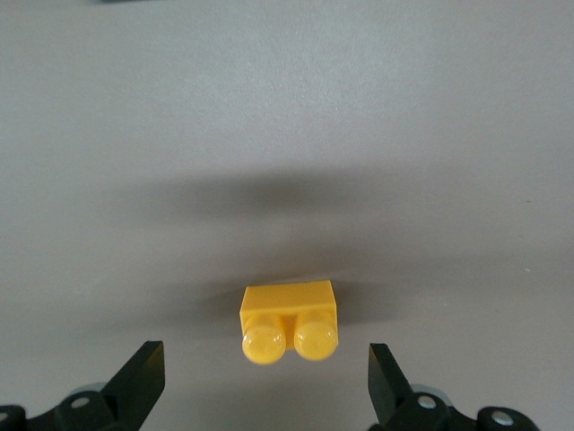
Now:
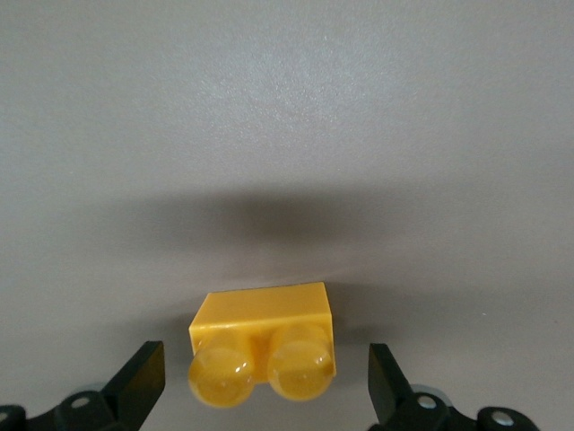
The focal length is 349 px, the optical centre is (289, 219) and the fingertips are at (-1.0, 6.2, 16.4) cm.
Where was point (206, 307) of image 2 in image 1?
[248, 297]
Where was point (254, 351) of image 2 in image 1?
[284, 327]
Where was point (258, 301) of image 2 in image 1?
[284, 294]
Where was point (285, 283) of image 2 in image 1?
[301, 280]
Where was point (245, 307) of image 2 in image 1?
[275, 297]
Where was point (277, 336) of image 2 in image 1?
[299, 318]
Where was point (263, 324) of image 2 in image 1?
[289, 310]
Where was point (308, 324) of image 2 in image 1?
[320, 310]
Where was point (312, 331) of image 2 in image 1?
[323, 315]
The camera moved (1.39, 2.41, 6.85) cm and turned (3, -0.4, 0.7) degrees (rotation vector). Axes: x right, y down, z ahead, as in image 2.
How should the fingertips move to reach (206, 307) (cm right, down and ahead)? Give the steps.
Same point in image 1: (248, 297)
Lens distortion: small
With the camera's turn undone = (248, 297) rotated by (-3, 0.4, -0.7) degrees = (251, 317)
Parallax in x = 251 − 206 = 45 px
Pixels from centre = 251 − 289 = -38 px
Depth = (focal length × move right − pixels from centre × move ahead) / parallax = (349 × 1.39 − (-38) × 6.85) / 45 = (485.11 − (-260.3)) / 45 = 745.41 / 45 = 16.6 cm
Right of the camera = (x − centre x) × depth / focal length = (206 − 289) × 16.6 / 349 = -3.9 cm
Down from the camera = (y − centre y) × depth / focal length = (307 − 219) × 16.6 / 349 = 4.2 cm
From the fingertips = (right, down, depth) − fingertips = (-3.9, 4.2, 16.6) − (-1.0, 6.2, 16.4) = (-2.9, -2.0, 0.2) cm
Would closing now pinch that exact spot? no
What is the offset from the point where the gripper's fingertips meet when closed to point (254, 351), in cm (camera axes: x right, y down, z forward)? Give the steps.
Same point in image 1: (284, 327)
Lens distortion: small
With the camera's turn undone = (284, 327) rotated by (-3, 0.4, -0.7) degrees = (288, 347)
Parallax in x = 288 − 254 = 34 px
Pixels from centre = 288 − 289 = -1 px
Depth = (focal length × move right − pixels from centre × move ahead) / parallax = (349 × 1.39 − (-1) × 6.85) / 34 = (485.11 − (-6.85)) / 34 = 491.96 / 34 = 14.5 cm
Right of the camera = (x − centre x) × depth / focal length = (254 − 289) × 14.5 / 349 = -1.5 cm
Down from the camera = (y − centre y) × depth / focal length = (351 − 219) × 14.5 / 349 = 5.5 cm
From the fingertips = (right, down, depth) − fingertips = (-1.5, 5.5, 14.5) − (-1.0, 6.2, 16.4) = (-0.5, -0.7, -1.9) cm
Would closing now pinch that exact spot? yes
